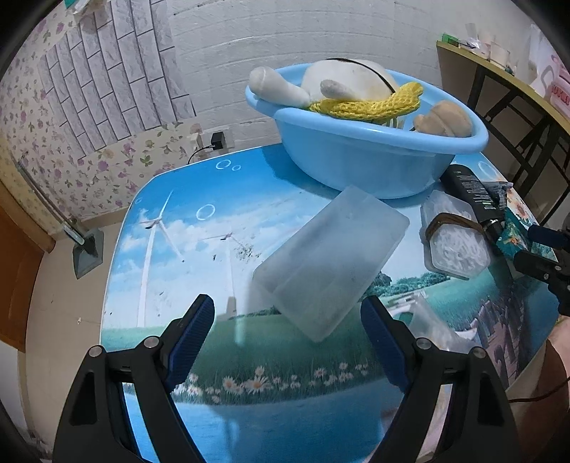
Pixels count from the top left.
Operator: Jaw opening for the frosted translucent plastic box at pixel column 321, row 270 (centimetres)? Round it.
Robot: 7 centimetres.
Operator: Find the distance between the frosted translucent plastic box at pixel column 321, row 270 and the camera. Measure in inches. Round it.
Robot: 6 inches.
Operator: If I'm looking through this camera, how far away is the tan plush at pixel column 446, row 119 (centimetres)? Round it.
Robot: 14 centimetres.
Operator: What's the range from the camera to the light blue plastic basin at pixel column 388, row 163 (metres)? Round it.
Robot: 0.14 metres.
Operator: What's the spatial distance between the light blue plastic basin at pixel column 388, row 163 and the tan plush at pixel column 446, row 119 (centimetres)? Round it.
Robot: 9 centimetres.
